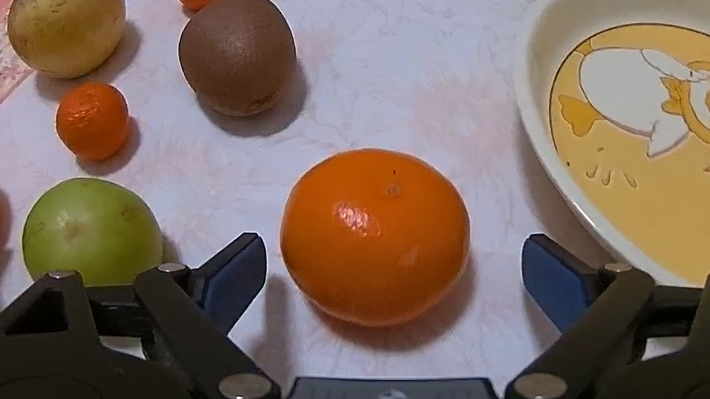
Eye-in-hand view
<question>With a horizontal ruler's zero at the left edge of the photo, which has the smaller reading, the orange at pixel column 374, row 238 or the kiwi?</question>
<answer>the kiwi</answer>
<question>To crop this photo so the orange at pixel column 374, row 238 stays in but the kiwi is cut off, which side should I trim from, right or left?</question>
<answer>left</answer>
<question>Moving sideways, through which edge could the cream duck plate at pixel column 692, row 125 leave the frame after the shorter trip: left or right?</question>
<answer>right</answer>
